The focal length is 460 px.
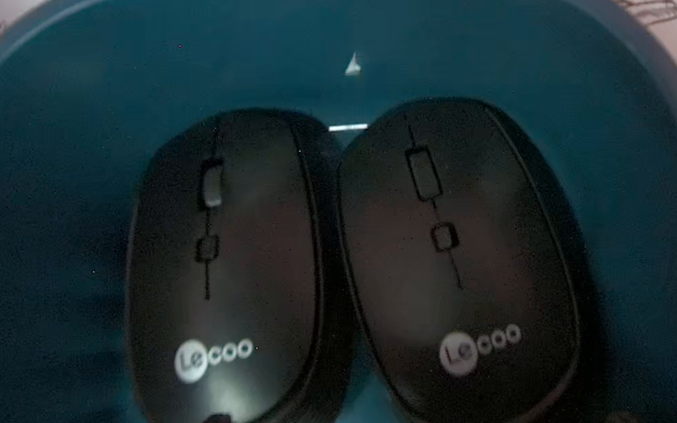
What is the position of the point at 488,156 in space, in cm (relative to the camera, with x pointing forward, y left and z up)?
(13.0, -4.5, 1.5)

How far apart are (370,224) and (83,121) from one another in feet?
0.262

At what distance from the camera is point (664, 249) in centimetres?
8.5

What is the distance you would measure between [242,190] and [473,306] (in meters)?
0.072

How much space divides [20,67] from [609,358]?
0.514ft

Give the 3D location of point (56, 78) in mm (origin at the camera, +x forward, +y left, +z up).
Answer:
(122, 66, 30)

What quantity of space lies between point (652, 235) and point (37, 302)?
15.2cm

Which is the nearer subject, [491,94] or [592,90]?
[592,90]

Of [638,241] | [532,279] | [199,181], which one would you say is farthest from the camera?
[199,181]

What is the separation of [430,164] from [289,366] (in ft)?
0.210

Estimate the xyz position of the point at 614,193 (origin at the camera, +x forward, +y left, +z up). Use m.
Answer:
(0.105, -0.069, 0.004)

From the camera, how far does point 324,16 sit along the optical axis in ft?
0.370

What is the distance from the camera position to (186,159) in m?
0.151

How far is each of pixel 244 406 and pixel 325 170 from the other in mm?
66

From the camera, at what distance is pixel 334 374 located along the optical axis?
0.134 meters

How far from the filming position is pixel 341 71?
5.37 inches

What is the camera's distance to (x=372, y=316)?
4.98 inches

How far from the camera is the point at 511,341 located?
0.377ft

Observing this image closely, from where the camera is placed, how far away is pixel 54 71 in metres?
0.120

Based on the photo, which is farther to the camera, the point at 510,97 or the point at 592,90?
the point at 510,97

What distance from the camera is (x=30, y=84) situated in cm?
11.9

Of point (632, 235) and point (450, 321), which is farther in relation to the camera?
point (450, 321)

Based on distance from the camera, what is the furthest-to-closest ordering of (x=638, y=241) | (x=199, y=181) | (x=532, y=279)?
(x=199, y=181) → (x=532, y=279) → (x=638, y=241)
